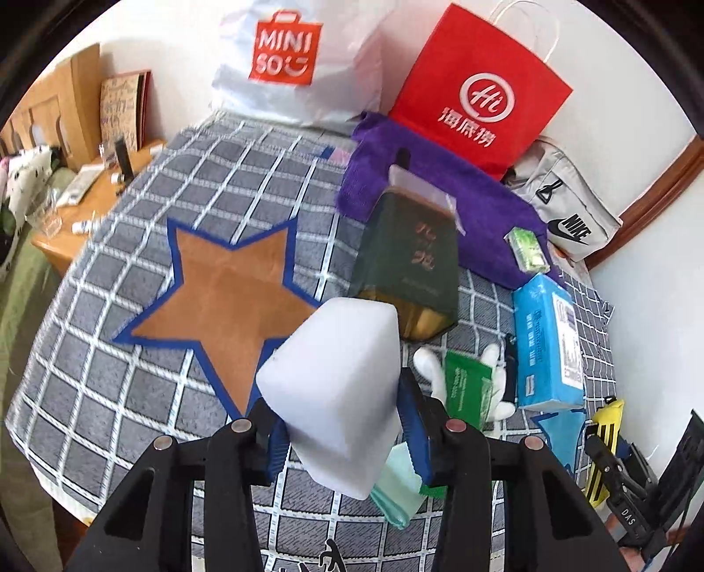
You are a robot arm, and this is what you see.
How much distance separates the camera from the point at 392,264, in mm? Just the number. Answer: 188
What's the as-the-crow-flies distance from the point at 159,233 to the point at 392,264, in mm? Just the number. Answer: 206
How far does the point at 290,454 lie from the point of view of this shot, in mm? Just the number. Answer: 168
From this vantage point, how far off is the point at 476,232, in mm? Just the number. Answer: 337
